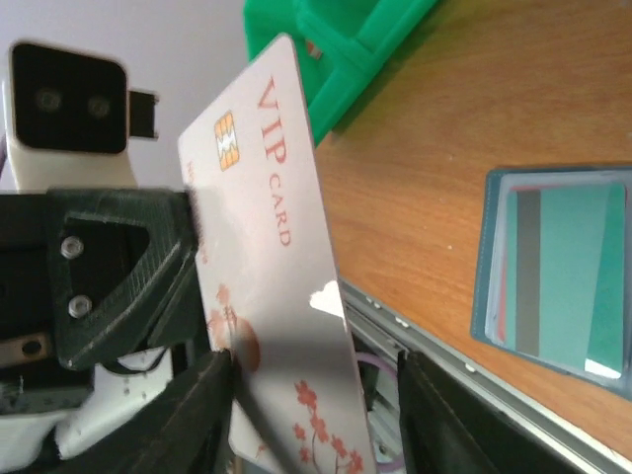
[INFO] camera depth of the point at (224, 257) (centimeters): 9.0
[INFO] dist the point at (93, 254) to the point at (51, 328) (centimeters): 3.5
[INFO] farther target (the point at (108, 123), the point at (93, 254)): point at (108, 123)
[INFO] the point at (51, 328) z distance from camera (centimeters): 14.5
